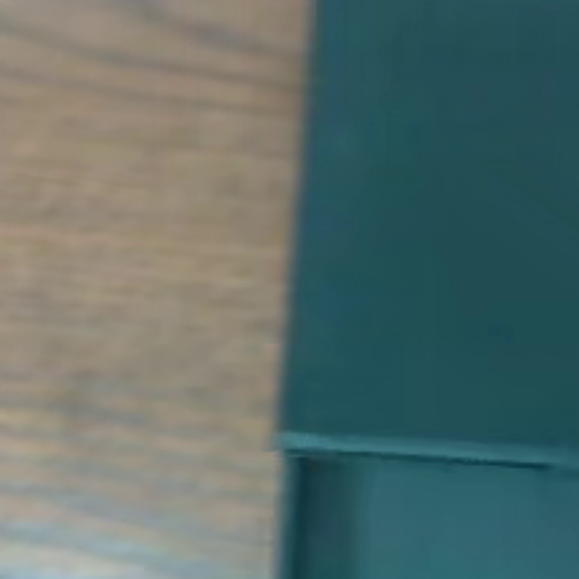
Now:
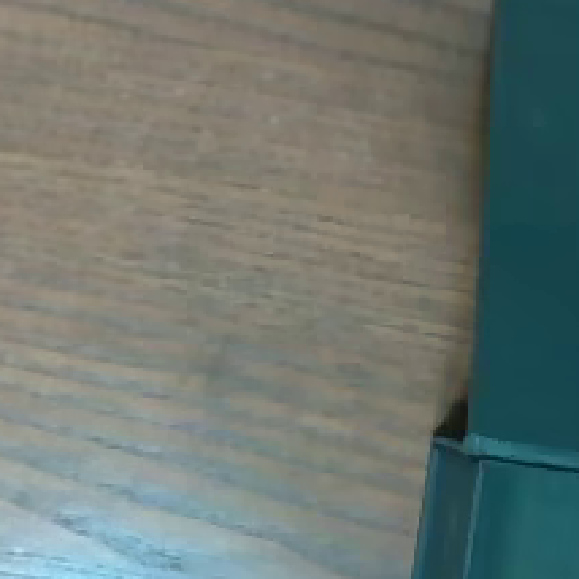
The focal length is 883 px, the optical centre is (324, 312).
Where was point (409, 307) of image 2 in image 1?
[252, 329]
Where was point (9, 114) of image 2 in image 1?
out of view
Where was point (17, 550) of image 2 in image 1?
out of view
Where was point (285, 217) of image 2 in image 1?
[129, 256]
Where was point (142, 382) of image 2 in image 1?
[3, 424]
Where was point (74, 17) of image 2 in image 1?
out of view
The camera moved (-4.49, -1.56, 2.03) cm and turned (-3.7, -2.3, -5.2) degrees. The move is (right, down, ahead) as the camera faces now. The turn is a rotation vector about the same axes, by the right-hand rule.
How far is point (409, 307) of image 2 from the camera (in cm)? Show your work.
Match in image 1: (252, 329)
Lens distortion: small
Corrected for the turn = (252, 329) rotated by (3.7, 2.3, 5.2) degrees = (289, 267)
Parallax in x = 289 - 409 = -120 px
Pixels from centre = 289 - 324 = -35 px
Depth = (focal length * move right - pixels from centre * move ahead) / parallax = (883 * (-4.49) - (-35) * 2.03) / (-120) = (-3964.67 - (-71.05)) / (-120) = -3893.62 / (-120) = 32.4 cm
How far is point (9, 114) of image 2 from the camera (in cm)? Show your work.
Match in image 1: out of view, so can't triangulate
Depth by eye ~ 32.9 cm
